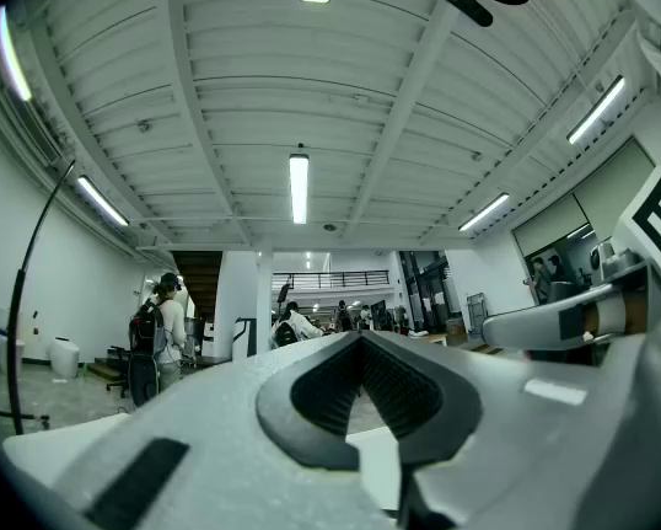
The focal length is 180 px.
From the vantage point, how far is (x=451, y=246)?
13.826 feet

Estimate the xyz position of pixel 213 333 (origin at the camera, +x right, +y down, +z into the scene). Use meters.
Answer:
(-2.436, 1.453, 3.542)

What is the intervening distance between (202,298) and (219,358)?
8.576ft

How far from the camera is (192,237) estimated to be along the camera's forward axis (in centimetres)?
334.0

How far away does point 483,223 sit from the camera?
3.55m

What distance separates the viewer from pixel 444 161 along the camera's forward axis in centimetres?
192.2

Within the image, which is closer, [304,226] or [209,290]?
[304,226]

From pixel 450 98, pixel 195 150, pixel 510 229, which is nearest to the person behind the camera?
pixel 450 98

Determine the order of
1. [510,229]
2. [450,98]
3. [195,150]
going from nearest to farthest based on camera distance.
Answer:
1. [450,98]
2. [195,150]
3. [510,229]

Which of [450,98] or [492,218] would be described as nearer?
[450,98]

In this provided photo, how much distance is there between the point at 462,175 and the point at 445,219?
124.4cm

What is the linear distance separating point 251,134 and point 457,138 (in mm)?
2321

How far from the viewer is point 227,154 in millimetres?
1791

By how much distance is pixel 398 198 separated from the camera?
2687 millimetres

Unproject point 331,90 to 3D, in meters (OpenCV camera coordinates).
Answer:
(-0.043, -1.487, 1.193)

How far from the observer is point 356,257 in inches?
277.30

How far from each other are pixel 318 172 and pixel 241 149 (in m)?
0.95

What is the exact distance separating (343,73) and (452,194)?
2553mm

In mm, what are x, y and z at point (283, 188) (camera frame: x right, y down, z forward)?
(-671, -1033, 2407)

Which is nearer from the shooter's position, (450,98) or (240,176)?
(450,98)

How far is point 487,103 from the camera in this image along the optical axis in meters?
1.06

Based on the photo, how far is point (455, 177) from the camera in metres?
2.18

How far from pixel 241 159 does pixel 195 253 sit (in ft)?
9.73
